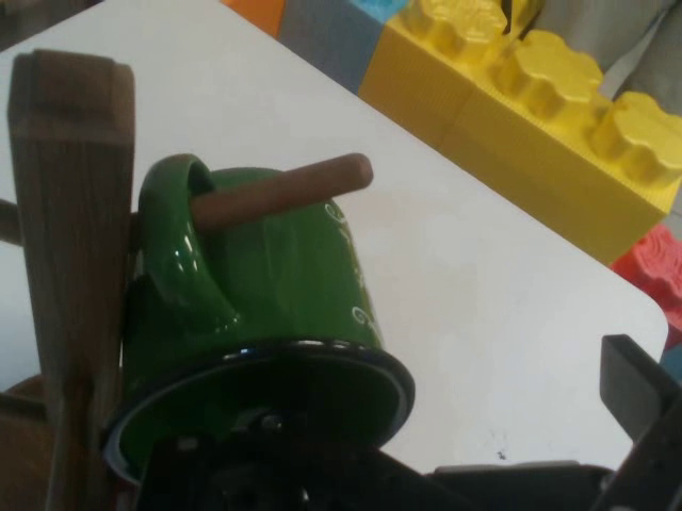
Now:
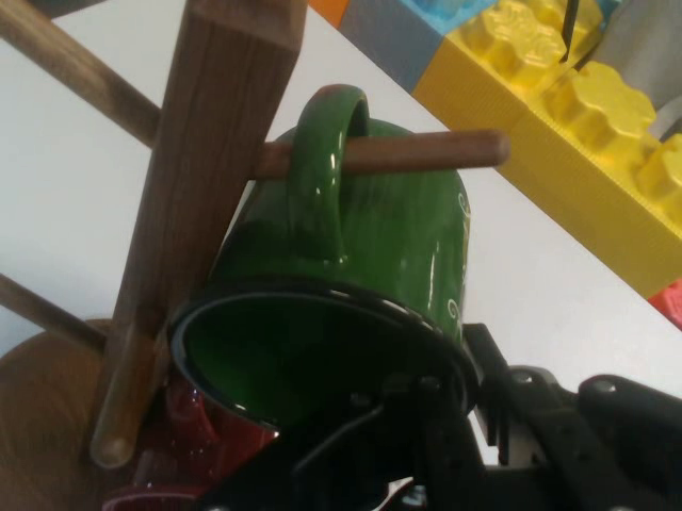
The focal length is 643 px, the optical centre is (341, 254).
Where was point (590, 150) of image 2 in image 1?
[542, 120]
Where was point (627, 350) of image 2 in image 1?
[592, 319]
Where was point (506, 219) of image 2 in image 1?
[461, 206]
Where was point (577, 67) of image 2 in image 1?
[520, 37]
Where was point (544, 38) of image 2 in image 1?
[483, 13]
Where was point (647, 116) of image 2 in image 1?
[594, 78]
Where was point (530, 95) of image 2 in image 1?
[476, 72]
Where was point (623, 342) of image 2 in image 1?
[588, 311]
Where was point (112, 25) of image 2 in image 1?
hidden
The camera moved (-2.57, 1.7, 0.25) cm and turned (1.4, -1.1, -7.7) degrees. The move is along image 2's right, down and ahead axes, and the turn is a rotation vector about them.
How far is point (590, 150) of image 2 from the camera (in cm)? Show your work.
Match in image 1: (542, 120)
Lens distortion: small
Corrected for the turn = (542, 120) rotated by (-1.4, 1.1, 7.7) degrees = (570, 164)
Parallax in x = 570 − 590 = -20 px
Pixels from centre = 570 − 341 = 229 px
Depth = (focal length × move right − pixels from centre × move ahead) / parallax = (643 × (-2.57) − 229 × 0.25) / (-20) = (-1652.51 − 57.25) / (-20) = -1709.76 / (-20) = 85.5 cm
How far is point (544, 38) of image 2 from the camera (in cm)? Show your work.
Match in image 1: (483, 13)
Lens distortion: small
Corrected for the turn = (483, 13) rotated by (-1.4, 1.1, 7.7) degrees = (525, 51)
Parallax in x = 525 − 544 = -19 px
Pixels from centre = 525 − 341 = 184 px
Depth = (focal length × move right − pixels from centre × move ahead) / parallax = (643 × (-2.57) − 184 × 0.25) / (-19) = (-1652.51 − 46) / (-19) = -1698.51 / (-19) = 89.4 cm
